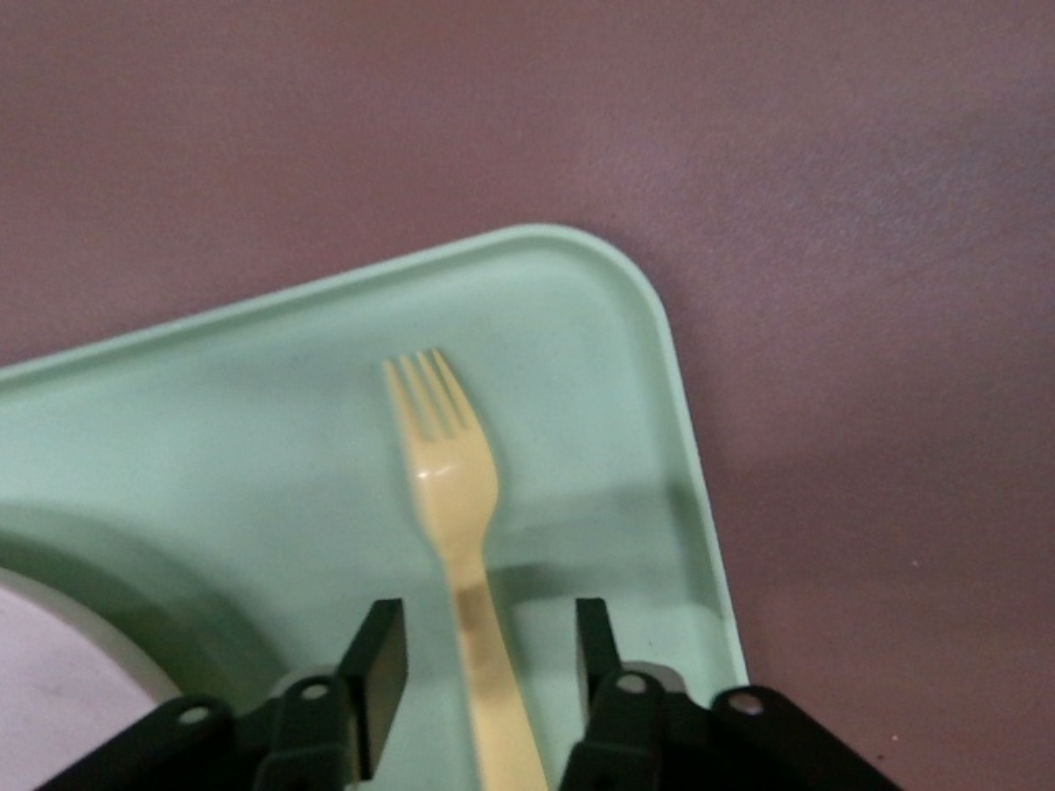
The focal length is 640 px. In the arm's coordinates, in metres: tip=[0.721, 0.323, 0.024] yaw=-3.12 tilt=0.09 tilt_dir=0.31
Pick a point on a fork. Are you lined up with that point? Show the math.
Fork: at (452, 544)
Spot straight below the gripper: (496, 603)
Offset right in the picture ≈ -0.011 m
Offset up in the picture ≈ 0.020 m
Picture right, in the arm's axes = (cos(yaw), sin(yaw)) = (cos(-3.12), sin(-3.12)) = (-1.000, -0.022)
Picture up, in the arm's axes = (-sin(yaw), cos(yaw)) = (0.022, -1.000)
Move = offset right * picture right + offset up * picture up = -0.011 * (-1.000, -0.022) + 0.020 * (0.022, -1.000) = (0.011, -0.020) m
New position = tip + move = (0.721, 0.323) + (0.011, -0.020) = (0.732, 0.303) m
Length of the move = sqrt(0.011^2 + (-0.020)^2) = 0.023 m
Lined up (within 0.02 m)? 0.023 >= 0.02, so no
